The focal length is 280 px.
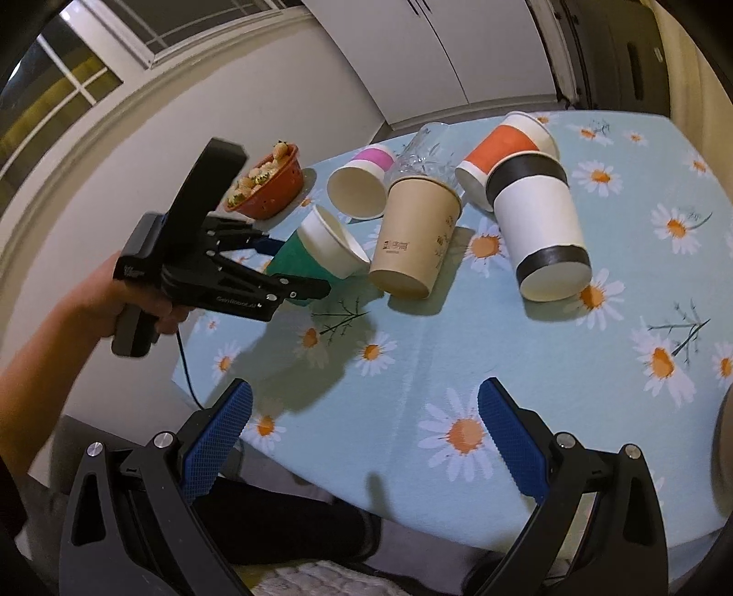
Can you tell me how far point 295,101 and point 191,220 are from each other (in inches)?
43.67

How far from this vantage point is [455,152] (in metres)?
0.237

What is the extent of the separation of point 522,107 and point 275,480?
6.237 ft

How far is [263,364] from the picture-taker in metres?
0.290

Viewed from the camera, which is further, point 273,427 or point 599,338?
point 273,427

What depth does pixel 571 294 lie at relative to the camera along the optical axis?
0.512ft

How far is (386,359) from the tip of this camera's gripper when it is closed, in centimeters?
9.1

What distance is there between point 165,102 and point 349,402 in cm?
91.1

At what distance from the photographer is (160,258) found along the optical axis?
147mm

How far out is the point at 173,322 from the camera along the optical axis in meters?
0.198

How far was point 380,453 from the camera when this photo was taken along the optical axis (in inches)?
7.02

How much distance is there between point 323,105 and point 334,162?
2.801ft

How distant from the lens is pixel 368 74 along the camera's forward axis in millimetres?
1158

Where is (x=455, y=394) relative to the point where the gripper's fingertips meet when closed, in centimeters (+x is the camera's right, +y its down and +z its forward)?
(6.1, 2.4, 4.6)

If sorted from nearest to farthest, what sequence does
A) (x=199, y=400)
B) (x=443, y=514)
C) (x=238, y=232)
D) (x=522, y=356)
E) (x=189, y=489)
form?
(x=189, y=489), (x=443, y=514), (x=522, y=356), (x=238, y=232), (x=199, y=400)

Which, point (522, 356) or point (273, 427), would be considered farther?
point (273, 427)

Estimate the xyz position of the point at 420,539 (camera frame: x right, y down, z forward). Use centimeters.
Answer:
(11.9, 48.6, 41.9)

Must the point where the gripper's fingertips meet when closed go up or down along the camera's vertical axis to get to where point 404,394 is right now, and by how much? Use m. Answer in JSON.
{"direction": "down", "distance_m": 0.028}

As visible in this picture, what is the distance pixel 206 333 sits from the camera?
0.400 m

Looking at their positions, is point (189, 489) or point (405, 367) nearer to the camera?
point (189, 489)

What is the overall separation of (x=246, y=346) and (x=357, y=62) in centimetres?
156.1

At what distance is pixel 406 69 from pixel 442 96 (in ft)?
0.801

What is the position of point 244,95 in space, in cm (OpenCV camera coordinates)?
(-41.6, -73.4, 71.8)

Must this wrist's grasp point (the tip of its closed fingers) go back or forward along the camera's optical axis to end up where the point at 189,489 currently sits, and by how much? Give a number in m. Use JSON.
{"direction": "back", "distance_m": 0.074}

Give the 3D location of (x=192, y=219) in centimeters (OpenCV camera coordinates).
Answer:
(-10.7, -5.3, 14.7)

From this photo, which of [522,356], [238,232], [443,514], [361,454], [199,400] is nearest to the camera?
[443,514]

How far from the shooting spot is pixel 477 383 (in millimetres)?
171
